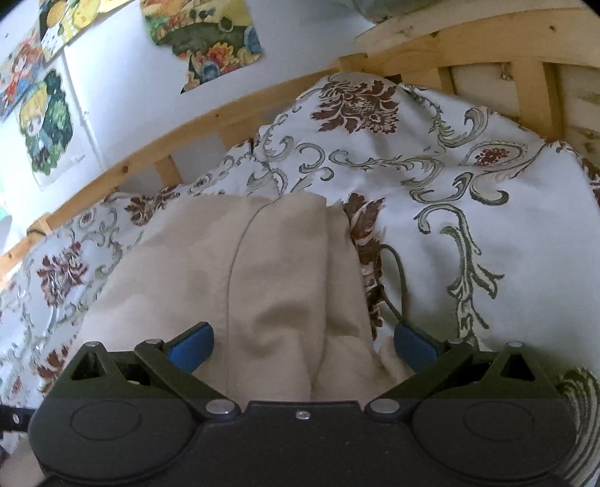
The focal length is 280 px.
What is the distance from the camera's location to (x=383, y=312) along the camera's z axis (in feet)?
0.537

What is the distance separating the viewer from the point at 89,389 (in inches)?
2.00

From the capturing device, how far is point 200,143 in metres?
0.626

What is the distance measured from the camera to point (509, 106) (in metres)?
0.221

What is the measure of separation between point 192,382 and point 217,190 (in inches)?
17.74

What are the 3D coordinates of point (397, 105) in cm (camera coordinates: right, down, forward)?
(15.0, -24.4, 38.3)

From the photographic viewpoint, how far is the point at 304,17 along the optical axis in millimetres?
532

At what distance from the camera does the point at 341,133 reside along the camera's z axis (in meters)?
0.389

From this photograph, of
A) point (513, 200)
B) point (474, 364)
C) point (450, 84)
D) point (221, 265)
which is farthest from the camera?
point (450, 84)

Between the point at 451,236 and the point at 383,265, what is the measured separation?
0.056 m

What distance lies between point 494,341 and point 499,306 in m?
0.016

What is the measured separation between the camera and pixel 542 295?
0.083m

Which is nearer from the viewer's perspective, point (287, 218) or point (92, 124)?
point (287, 218)

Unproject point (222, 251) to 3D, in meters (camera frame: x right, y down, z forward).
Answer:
(-0.051, -0.004, 0.172)

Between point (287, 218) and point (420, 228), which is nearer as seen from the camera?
point (420, 228)

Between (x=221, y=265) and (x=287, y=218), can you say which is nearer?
(x=221, y=265)

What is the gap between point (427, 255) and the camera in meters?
0.153

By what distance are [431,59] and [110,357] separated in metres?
0.464

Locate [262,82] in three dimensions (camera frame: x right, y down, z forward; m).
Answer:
(-0.105, -0.448, 0.615)

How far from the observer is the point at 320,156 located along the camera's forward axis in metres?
0.383

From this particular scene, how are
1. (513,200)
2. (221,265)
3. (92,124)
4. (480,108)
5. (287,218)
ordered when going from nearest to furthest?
(513,200)
(221,265)
(287,218)
(480,108)
(92,124)

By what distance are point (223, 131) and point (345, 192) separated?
0.467m

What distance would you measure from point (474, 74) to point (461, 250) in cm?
29.6
